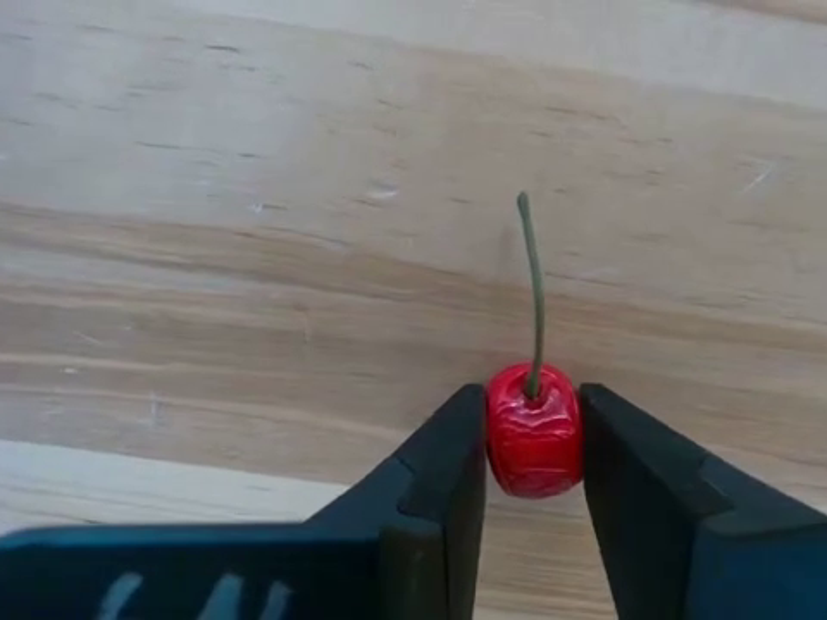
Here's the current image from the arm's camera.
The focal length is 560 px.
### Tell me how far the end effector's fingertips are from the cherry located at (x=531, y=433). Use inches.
0.5 in

